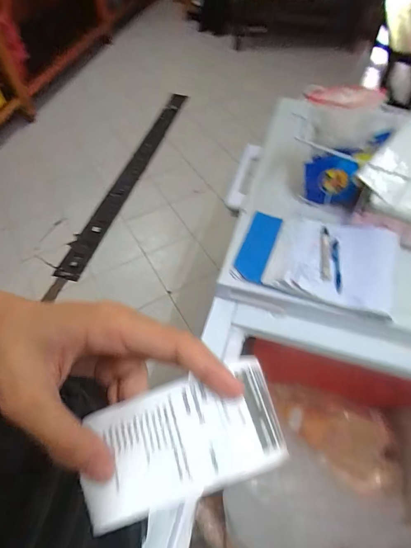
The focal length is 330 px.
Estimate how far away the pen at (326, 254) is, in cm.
70.6
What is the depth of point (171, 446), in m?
0.175
